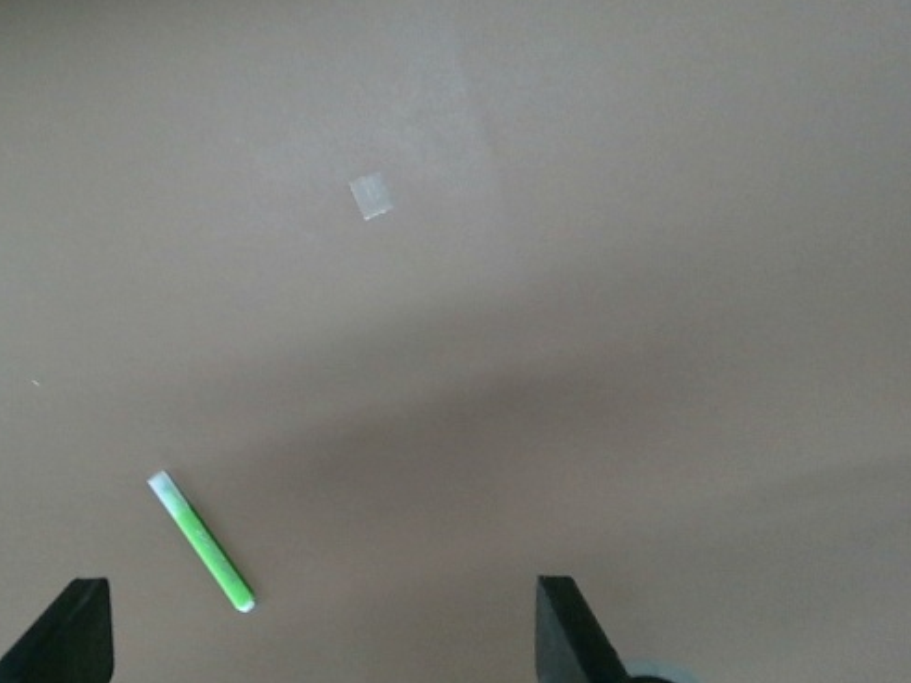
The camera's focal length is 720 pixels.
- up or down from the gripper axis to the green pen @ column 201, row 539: Down.
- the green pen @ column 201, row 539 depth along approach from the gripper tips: 39.4 centimeters.
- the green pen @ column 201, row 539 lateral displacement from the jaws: Left 12.5 centimeters.
